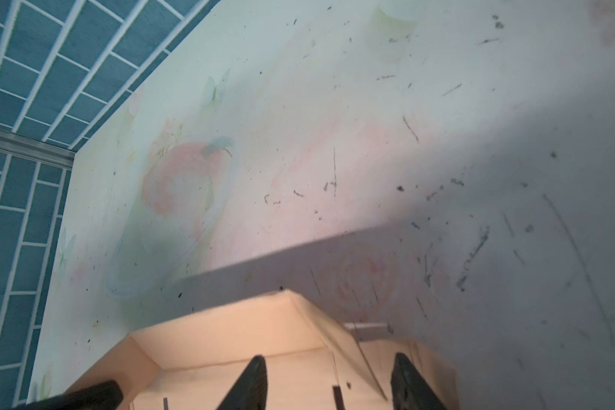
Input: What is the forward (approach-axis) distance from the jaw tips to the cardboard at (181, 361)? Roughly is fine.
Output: about 2 inches
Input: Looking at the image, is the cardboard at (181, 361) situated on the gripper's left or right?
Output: left
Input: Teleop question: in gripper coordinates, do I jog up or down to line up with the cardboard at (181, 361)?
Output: down
